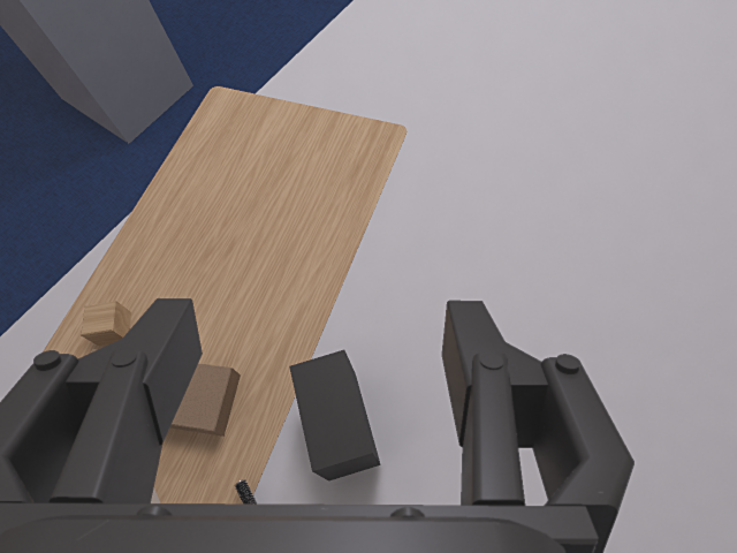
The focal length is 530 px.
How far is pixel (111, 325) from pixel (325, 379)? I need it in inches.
8.3
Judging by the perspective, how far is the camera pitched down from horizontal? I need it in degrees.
63
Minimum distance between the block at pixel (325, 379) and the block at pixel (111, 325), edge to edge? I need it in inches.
6.9
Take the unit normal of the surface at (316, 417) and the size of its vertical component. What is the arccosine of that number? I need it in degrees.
0
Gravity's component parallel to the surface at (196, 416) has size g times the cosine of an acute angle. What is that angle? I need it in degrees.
90
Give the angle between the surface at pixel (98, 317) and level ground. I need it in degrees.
0
